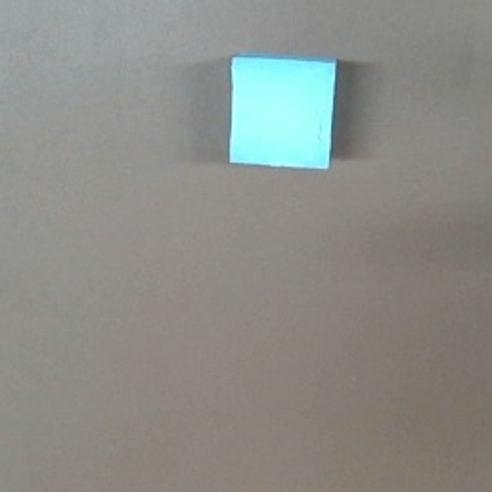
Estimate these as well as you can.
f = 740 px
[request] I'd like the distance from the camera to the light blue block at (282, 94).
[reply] 0.424 m
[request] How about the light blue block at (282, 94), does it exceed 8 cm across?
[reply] nope
